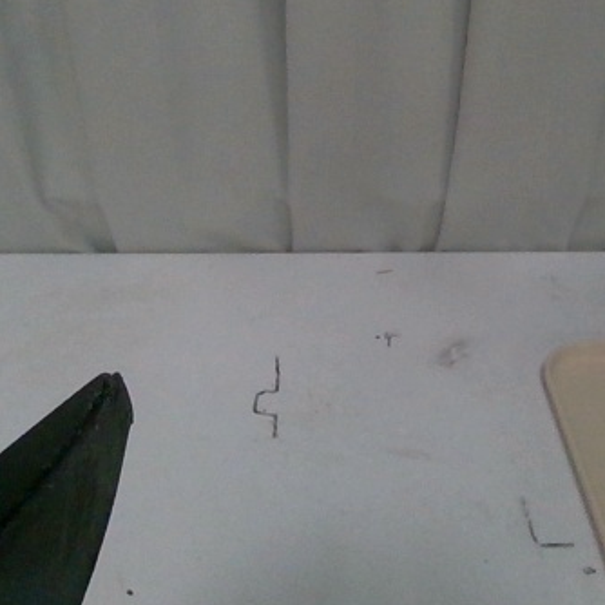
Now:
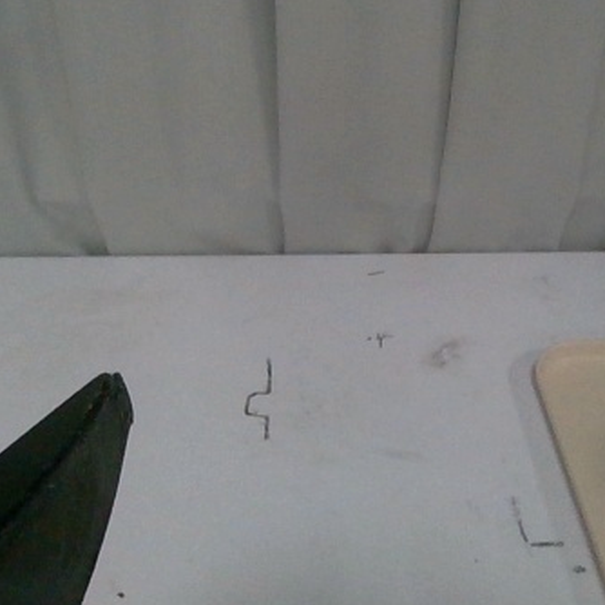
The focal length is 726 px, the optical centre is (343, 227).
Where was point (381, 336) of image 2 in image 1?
[390, 334]
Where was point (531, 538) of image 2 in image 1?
[541, 539]
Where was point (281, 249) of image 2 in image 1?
[290, 247]
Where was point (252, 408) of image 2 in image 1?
[260, 406]
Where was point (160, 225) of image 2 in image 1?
[168, 222]
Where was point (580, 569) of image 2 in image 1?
[590, 570]
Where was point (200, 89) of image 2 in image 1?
[209, 86]
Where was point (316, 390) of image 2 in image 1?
[324, 388]
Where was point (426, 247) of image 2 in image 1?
[435, 246]
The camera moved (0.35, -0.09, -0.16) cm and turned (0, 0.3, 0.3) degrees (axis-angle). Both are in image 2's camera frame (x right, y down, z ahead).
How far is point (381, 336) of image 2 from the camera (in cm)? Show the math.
Same point in image 1: (390, 334)
Lens distortion: small
Without the rotation = (390, 334) rotated by (0, -0.3, -0.3) degrees = (387, 334)
Parallax in x = 387 − 381 = 6 px, too small to triangulate
Depth by eye ≈ 51.0 cm
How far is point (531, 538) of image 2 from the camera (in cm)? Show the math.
Same point in image 1: (541, 539)
Lens distortion: small
Without the rotation = (541, 539) rotated by (0, -0.3, -0.3) degrees = (539, 538)
Parallax in x = 539 − 531 = 8 px, too small to triangulate
Depth by eye ≈ 36.9 cm
